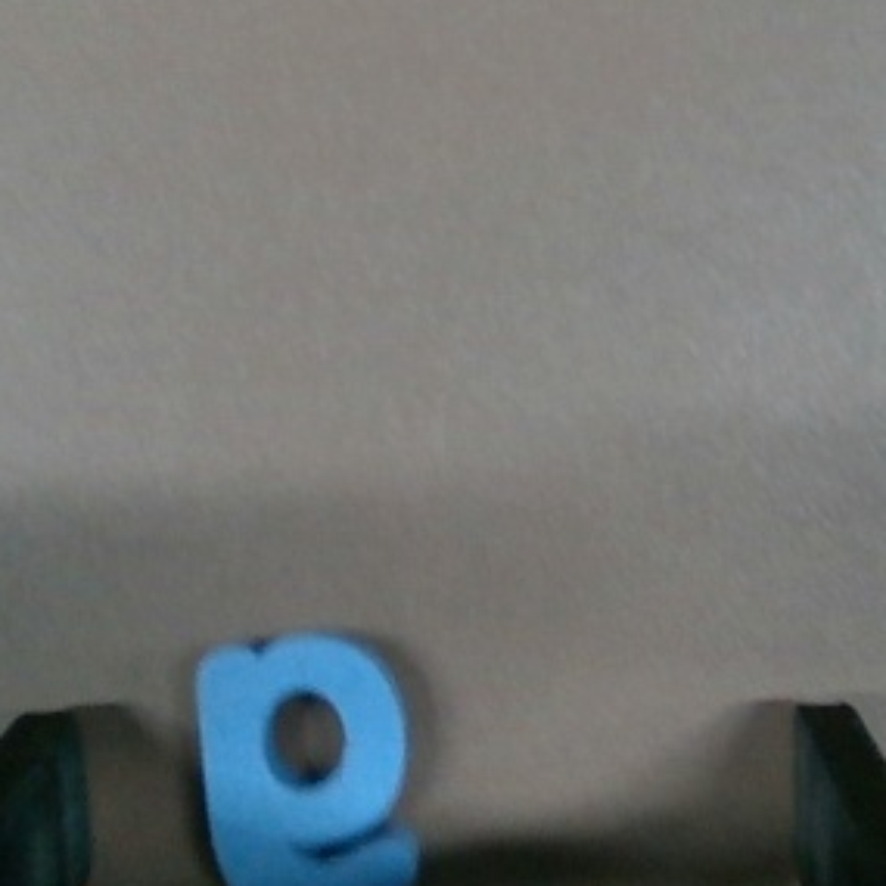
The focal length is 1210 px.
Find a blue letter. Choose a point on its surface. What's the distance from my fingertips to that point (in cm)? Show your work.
Where the fingertips would meet: at (443, 726), depth ≈ 16.4 cm
Blue letter: at (306, 850), depth ≈ 14.3 cm
Ahead = object depth − fingertip depth = 14.3 − 16.4 = -2.1 cm
Right of the fingertips ≈ -1.5 cm
Down from the fingertips ≈ 0.8 cm
Distance = √(ahead² + right² + down²) = √((-2.1)² + (-1.5)² + 0.8²) = 2.7 cm
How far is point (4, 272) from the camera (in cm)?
15.7
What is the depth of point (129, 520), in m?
0.153
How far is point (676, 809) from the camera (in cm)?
15.0
